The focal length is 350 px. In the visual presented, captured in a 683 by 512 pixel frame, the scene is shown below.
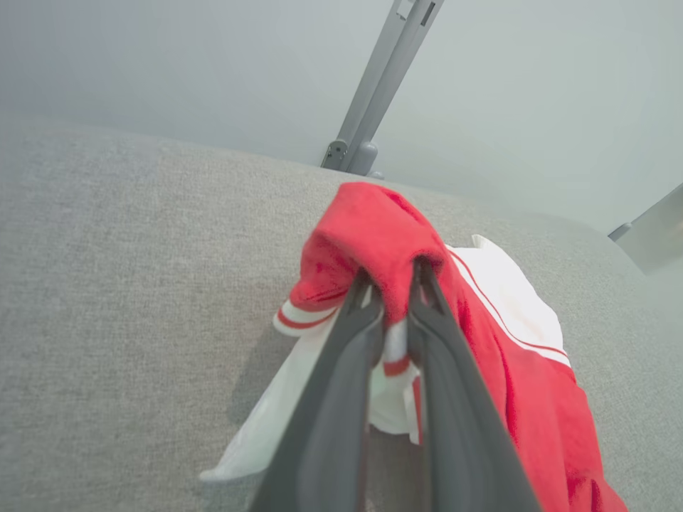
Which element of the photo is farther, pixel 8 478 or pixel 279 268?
pixel 279 268

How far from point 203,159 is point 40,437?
0.635 feet

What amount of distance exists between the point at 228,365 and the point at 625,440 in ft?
1.027

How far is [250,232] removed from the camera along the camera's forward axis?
24.7 cm

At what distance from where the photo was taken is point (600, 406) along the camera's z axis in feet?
0.875

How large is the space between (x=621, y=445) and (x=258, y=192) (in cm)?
35.2

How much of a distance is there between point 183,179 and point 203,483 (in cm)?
18.9

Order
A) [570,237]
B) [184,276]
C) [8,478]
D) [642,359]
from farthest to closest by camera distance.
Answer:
1. [570,237]
2. [642,359]
3. [184,276]
4. [8,478]

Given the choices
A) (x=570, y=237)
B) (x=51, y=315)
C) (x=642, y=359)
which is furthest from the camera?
(x=570, y=237)

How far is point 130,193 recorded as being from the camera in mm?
234

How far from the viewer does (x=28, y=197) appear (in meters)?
0.207

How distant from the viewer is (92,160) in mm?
238

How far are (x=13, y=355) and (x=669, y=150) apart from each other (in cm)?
106.3

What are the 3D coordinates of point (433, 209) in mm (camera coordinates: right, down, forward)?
(93, -47, 344)

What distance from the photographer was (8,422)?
148 mm

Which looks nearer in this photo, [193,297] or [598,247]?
[193,297]

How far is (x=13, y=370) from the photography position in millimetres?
159

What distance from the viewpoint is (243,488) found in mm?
162

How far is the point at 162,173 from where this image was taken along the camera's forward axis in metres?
0.252

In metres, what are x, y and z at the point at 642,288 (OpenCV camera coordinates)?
(0.437, 0.048, 0.452)

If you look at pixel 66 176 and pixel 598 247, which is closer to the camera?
pixel 66 176

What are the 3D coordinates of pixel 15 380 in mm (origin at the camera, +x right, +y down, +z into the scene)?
(-137, 53, 157)

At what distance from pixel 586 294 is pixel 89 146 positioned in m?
0.480
